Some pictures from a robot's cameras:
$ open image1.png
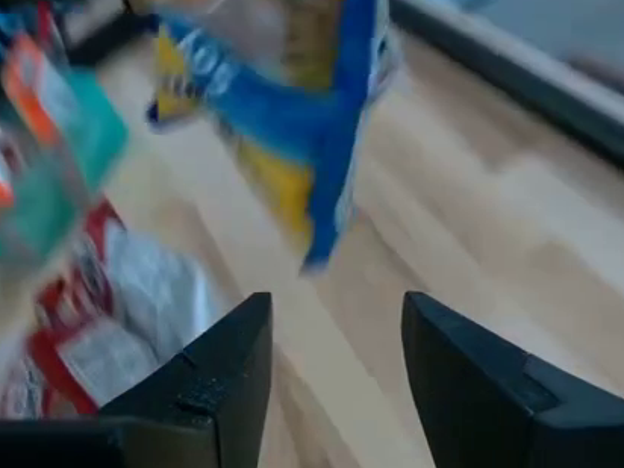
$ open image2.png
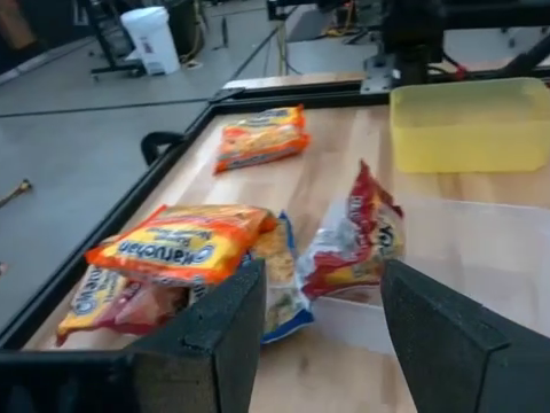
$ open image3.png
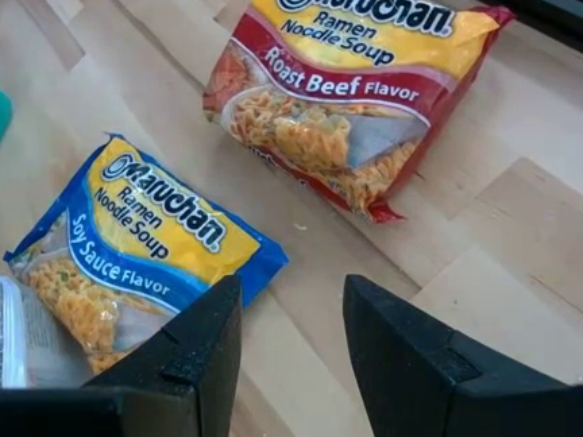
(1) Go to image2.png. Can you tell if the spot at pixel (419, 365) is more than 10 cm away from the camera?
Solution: No.
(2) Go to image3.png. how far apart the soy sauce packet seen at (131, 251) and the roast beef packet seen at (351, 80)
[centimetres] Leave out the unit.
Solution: 13.7
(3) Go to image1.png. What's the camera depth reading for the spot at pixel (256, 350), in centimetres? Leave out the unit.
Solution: 7.8
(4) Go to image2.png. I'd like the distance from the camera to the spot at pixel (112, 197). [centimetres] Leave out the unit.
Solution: 230.3
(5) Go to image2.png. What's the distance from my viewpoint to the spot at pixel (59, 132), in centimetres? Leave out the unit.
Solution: 334.8
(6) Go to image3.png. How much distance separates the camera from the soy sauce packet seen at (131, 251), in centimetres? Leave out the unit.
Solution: 22.0
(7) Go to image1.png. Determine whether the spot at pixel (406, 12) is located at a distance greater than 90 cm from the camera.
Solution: No.
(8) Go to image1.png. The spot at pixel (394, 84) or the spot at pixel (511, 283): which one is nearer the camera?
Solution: spot at pixel (511, 283)
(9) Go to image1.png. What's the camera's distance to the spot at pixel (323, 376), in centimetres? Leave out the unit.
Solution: 28.9
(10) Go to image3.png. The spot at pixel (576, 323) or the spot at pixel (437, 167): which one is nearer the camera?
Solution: spot at pixel (576, 323)
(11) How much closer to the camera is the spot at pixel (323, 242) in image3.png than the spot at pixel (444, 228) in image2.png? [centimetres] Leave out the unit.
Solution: 15.2
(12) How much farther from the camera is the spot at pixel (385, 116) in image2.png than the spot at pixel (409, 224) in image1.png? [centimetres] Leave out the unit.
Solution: 27.8
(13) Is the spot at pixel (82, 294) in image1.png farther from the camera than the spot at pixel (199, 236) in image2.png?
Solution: No.
